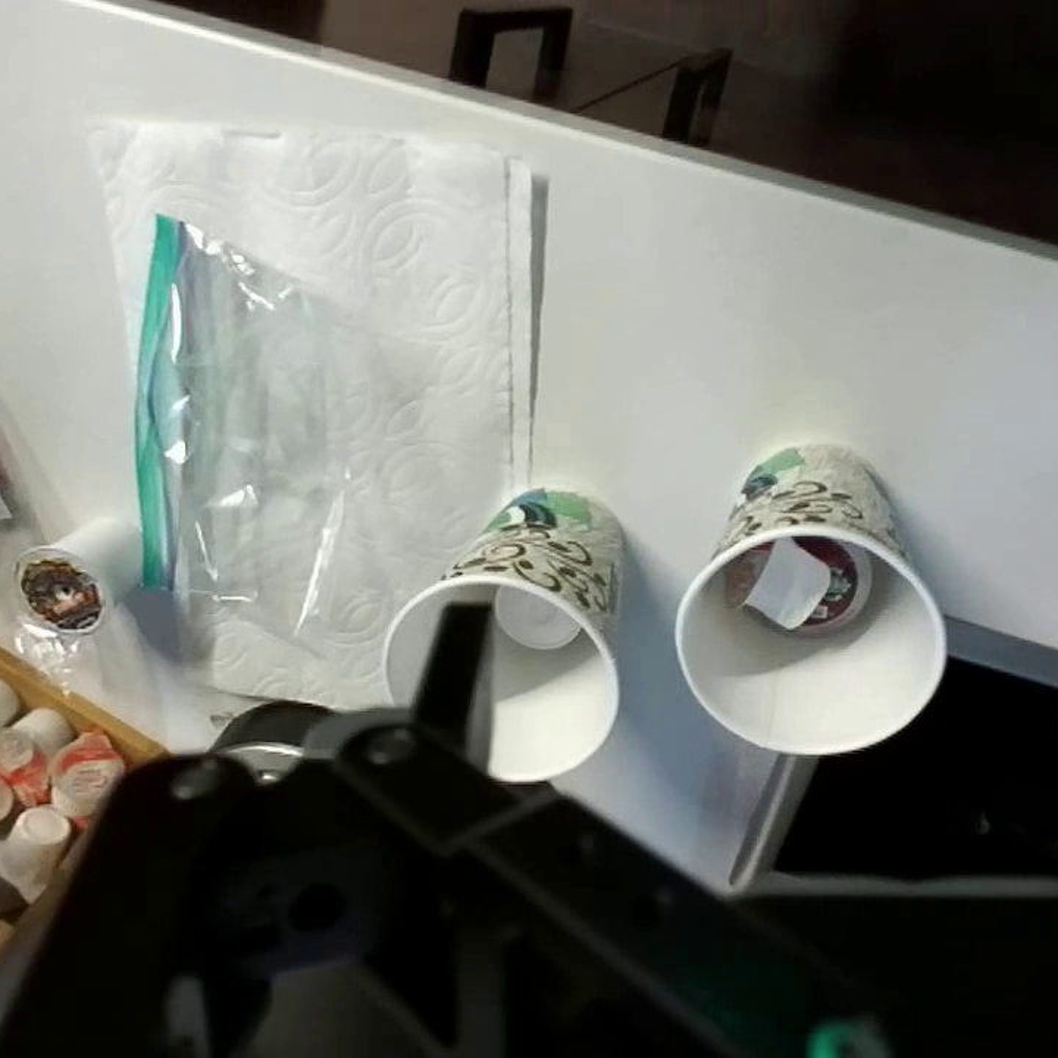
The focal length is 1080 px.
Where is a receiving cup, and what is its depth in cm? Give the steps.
Position in the image: (541, 563)
Edge pixels: (457, 562), (613, 720)
Apparent size = sqrt((613 - 457)**2 + (720 - 562)**2) = 222 px
Physical size ~ 8.2 cm
Depth = focal length * physical size / apparent size = 1080 * 8.2 / 222 = 39.9 cm
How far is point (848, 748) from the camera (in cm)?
37.4
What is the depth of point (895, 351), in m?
0.420
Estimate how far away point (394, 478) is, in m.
0.487
